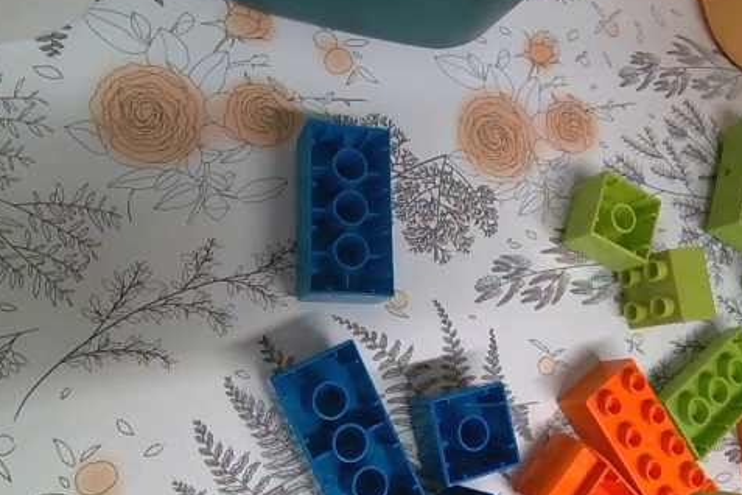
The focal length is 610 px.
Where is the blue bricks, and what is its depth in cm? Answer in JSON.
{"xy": [344, 207], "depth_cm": 22.5}
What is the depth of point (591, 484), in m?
0.23
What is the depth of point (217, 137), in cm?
22.9
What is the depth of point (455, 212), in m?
0.26
